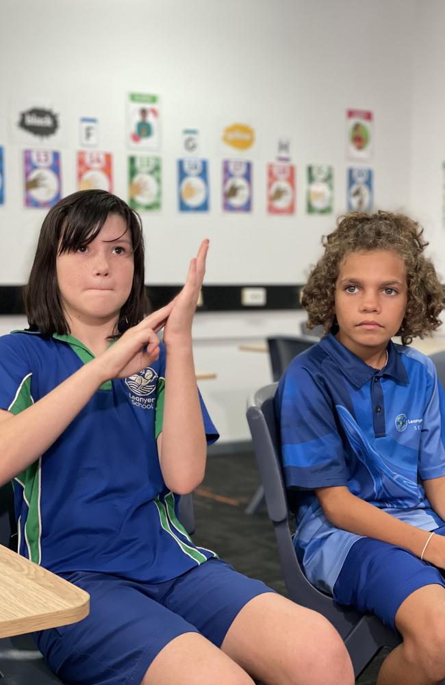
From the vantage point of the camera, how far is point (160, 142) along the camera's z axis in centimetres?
466

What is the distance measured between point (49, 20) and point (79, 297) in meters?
3.45

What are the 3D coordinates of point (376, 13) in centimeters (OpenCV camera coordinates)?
(100, -214, 518)

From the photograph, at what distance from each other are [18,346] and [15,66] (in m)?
3.37

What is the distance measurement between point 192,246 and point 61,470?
359cm

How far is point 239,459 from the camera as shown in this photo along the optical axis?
4.93m

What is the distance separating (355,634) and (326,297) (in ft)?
2.28

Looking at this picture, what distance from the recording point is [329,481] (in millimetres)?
1469

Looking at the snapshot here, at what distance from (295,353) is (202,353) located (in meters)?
1.68

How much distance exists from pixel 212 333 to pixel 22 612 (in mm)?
4126

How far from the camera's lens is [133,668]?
1.05 m

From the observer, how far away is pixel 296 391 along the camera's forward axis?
154cm

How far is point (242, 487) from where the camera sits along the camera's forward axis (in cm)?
421

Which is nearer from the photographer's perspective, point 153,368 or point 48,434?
point 48,434

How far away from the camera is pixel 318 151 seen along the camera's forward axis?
514cm

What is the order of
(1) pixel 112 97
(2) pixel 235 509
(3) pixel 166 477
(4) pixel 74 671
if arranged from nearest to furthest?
(4) pixel 74 671, (3) pixel 166 477, (2) pixel 235 509, (1) pixel 112 97

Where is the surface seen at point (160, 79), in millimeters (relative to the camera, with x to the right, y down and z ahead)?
(-360, -1527, 4621)

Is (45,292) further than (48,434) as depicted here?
Yes

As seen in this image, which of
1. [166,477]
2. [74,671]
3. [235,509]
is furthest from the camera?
[235,509]

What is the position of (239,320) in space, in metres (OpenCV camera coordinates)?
(0.11, -0.13, 4.91)

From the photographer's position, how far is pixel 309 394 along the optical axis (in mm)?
1542

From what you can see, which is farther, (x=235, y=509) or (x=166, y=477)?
(x=235, y=509)

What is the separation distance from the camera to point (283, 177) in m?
5.06
